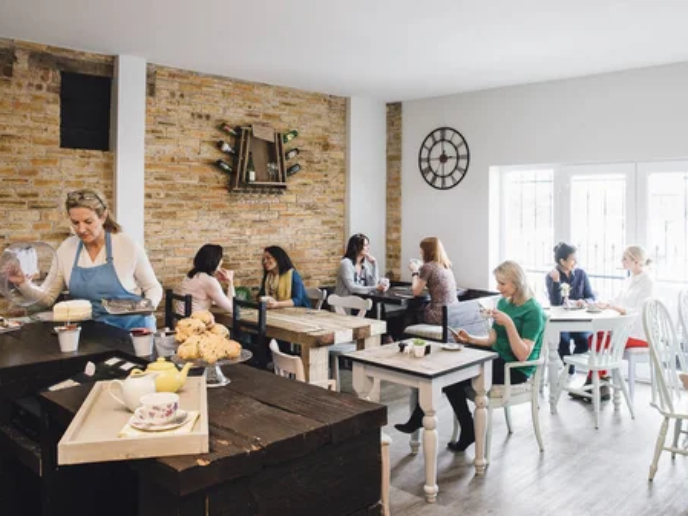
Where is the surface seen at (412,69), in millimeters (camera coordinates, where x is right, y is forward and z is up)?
(649, 6117, 1769)

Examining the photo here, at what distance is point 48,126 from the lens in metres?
5.49

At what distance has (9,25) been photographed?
492cm

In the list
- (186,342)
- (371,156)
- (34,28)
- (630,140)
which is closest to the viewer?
(186,342)

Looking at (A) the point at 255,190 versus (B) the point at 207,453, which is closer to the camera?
(B) the point at 207,453

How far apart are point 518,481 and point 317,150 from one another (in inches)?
181

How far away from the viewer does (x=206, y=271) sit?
5060 millimetres

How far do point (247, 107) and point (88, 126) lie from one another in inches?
62.4

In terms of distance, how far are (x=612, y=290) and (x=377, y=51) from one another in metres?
3.25

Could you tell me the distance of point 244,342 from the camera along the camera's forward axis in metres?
4.49

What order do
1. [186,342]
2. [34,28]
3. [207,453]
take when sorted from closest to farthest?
[207,453]
[186,342]
[34,28]

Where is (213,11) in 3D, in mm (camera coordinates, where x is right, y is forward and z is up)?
(-876, 4483, 1667)

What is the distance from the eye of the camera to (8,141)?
17.4ft

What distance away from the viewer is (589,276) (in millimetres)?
6457

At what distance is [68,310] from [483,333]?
10.9ft

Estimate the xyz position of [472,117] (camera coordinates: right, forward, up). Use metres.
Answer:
(1.43, 7.18, 1.56)

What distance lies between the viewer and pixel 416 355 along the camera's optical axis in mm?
3792

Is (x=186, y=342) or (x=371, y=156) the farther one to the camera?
(x=371, y=156)

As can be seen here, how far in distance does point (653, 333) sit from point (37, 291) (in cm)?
347

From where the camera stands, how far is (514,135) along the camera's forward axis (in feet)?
22.3

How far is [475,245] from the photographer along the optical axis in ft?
23.6

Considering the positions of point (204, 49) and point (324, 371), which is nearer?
point (324, 371)

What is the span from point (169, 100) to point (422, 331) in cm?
317
